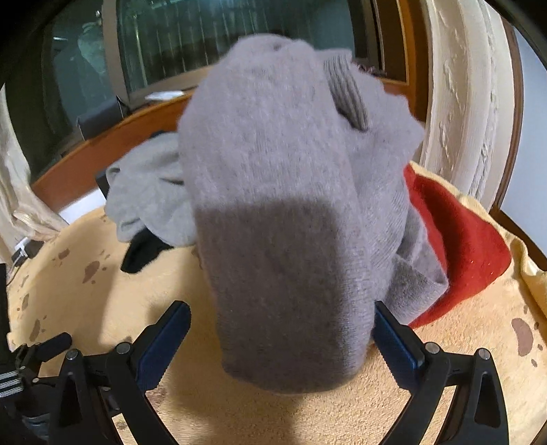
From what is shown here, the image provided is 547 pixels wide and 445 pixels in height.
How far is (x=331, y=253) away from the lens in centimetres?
7.6

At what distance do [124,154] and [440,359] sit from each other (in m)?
0.502

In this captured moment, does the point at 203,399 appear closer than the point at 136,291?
Yes

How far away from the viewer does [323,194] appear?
77 millimetres

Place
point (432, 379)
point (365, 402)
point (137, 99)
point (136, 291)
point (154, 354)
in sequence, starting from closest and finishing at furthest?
point (432, 379)
point (154, 354)
point (365, 402)
point (136, 291)
point (137, 99)

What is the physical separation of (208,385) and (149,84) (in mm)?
546

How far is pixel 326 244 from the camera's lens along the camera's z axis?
0.251 feet

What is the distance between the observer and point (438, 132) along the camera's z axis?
40.0 cm

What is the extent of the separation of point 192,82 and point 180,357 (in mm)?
489

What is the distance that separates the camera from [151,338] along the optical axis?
0.210 feet

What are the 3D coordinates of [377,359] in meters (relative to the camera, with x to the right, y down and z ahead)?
(0.070, 0.090, 0.108)

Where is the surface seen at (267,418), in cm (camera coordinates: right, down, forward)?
(-0.5, 11.9, 9.0)

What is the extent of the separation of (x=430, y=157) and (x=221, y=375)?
0.624 metres

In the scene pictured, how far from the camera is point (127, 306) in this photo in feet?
0.554

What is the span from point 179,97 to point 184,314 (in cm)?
38.2

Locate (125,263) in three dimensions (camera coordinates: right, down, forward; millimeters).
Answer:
(-172, 43, 200)

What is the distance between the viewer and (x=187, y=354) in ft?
0.428

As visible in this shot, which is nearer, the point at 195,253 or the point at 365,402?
the point at 365,402

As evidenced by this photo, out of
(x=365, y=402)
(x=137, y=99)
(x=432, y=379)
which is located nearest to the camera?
(x=432, y=379)

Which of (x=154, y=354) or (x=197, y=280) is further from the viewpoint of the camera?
(x=197, y=280)

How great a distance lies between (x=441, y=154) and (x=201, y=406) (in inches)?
26.76

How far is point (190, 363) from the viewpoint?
0.408 feet

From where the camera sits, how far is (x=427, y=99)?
0.390 meters
